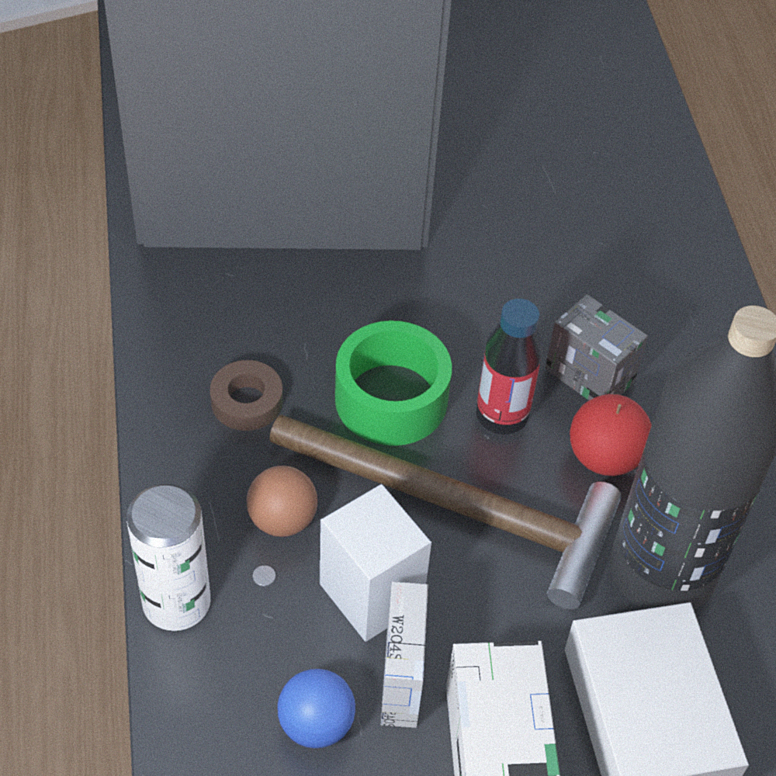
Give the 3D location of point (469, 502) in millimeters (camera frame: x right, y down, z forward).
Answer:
(66, 93, 1195)

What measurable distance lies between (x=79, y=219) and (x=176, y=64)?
1.484m

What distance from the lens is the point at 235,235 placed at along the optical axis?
136.9cm

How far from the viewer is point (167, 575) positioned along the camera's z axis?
1066 mm

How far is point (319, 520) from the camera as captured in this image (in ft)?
3.956

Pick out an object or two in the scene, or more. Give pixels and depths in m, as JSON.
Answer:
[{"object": "bottle", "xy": [510, 369], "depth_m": 1.194}, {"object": "hammer", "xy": [472, 503], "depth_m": 1.195}]

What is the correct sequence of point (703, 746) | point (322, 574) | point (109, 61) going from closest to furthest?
1. point (703, 746)
2. point (322, 574)
3. point (109, 61)

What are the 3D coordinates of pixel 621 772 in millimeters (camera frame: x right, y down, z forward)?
(164, 271, 1034)

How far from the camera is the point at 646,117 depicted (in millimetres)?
1517

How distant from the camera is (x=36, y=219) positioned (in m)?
2.634

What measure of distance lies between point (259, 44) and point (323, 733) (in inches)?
21.57

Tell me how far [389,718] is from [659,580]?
23.3 centimetres

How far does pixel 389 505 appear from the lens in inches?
43.36

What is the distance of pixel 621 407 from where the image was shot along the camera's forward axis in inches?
47.66

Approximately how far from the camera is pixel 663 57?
1.576 m

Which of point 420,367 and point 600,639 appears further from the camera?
point 420,367

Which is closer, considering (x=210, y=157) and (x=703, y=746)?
(x=703, y=746)

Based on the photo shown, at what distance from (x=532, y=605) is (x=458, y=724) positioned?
0.152m
